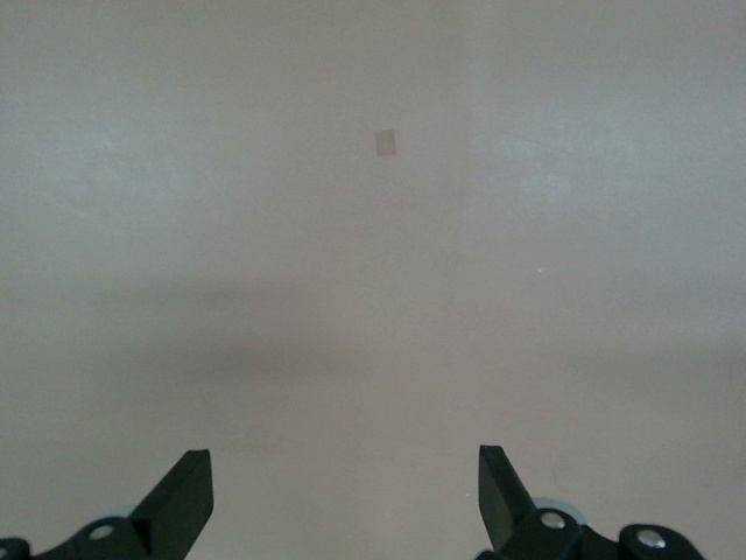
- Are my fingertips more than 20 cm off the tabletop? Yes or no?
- yes
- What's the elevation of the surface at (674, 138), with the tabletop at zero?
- around 0.0 cm
